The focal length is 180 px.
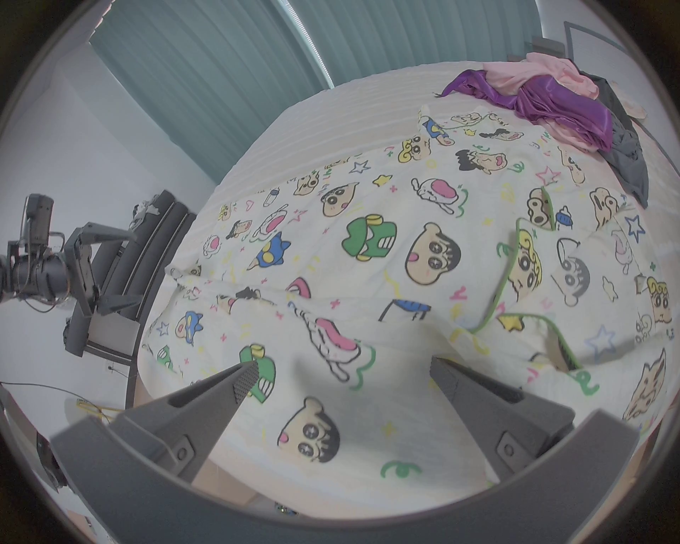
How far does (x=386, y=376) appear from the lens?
91 mm

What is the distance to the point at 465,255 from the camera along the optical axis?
0.116 metres

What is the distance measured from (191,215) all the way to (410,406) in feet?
7.158

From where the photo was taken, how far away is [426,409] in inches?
2.90

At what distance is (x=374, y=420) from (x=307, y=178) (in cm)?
28.3

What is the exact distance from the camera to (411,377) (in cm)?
8.5

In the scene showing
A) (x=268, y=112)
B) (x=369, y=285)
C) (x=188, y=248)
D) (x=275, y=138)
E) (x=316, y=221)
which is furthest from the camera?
(x=268, y=112)

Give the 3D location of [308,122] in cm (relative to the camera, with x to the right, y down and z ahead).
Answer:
(-9.6, -47.0, 46.6)

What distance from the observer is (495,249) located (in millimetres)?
103

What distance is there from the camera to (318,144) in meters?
0.323

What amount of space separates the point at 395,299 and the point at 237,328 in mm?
136

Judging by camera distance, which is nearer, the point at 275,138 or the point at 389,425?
the point at 389,425

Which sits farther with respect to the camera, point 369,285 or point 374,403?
point 369,285

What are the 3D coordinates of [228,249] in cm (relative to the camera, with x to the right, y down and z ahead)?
(-17.2, -3.7, 25.7)

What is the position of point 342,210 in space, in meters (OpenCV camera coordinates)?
(0.003, -0.066, 0.188)

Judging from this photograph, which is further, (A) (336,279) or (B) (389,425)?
(A) (336,279)

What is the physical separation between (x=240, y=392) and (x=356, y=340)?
69 mm

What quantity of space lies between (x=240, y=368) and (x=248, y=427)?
85 millimetres

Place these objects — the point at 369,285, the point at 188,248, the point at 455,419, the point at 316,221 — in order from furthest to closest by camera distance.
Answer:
the point at 188,248 → the point at 316,221 → the point at 369,285 → the point at 455,419

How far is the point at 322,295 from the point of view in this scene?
143 millimetres

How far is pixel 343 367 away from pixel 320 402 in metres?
0.027

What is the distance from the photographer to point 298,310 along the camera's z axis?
0.136 metres

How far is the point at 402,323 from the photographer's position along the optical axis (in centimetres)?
10.2
